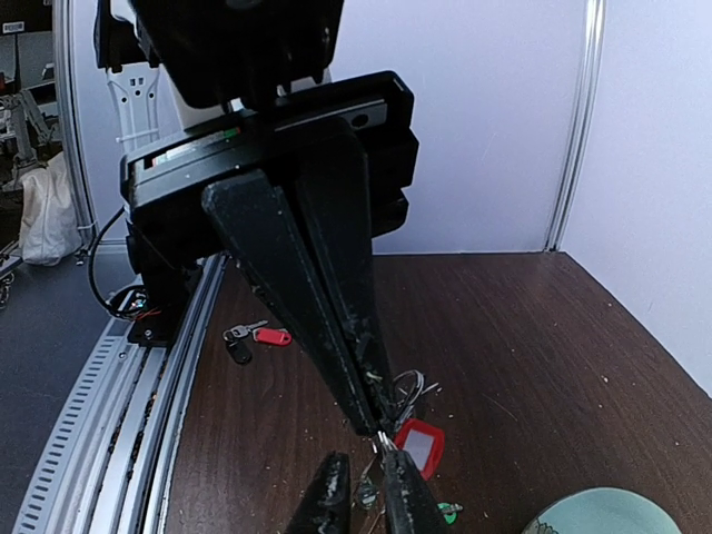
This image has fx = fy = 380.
how far is the surface at 443,118 from the surface at 127,276 in real life
(Unit: inches) Roughly is fine. Tell me briefly.
I'd say 25 inches.
which of the surface at 154,82 and the surface at 139,484 does the camera see from farther away
Tell me briefly.
The surface at 154,82 is deeper.
Which one is less deep in the scene, the surface at 443,118 or the surface at 365,104? Tell me briefly.
The surface at 365,104 is nearer the lens.
Distance of the surface at 127,276 from the lens in inches? Roughly is fine. Tell me briefly.
It's 22 inches away.
